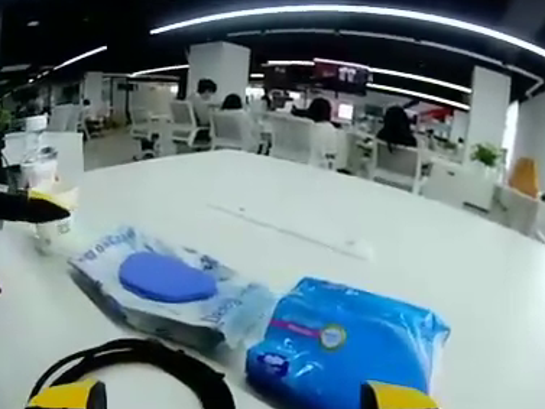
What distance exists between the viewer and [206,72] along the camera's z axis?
193.96 inches

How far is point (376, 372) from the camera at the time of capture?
16.3cm

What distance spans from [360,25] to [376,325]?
5.50m

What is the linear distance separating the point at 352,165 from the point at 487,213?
70.81 inches

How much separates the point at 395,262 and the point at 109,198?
53.6 cm

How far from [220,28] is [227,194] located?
209.52 inches

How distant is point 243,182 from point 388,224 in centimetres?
35.9

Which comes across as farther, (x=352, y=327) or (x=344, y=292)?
(x=344, y=292)

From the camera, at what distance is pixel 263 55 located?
204.40 inches

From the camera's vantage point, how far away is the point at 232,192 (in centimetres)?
66.4

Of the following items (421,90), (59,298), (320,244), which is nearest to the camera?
(59,298)

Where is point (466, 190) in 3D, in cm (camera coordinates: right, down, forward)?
(217.1, -24.2, 294.4)

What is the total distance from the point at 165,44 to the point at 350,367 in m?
5.96

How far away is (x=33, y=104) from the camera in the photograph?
4179 mm

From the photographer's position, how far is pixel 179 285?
27.4 cm

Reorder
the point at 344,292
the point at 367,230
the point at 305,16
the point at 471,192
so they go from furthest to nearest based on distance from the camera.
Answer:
the point at 305,16 → the point at 471,192 → the point at 367,230 → the point at 344,292

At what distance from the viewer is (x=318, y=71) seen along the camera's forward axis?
3573mm

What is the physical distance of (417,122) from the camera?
17.042ft

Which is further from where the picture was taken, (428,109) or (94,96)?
(428,109)

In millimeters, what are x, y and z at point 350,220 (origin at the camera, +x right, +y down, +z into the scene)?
(152, 28, 586)

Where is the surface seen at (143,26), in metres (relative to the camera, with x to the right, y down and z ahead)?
(-2.083, -3.249, 4.424)

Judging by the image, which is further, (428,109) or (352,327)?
(428,109)

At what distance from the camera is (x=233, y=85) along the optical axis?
5.08 meters
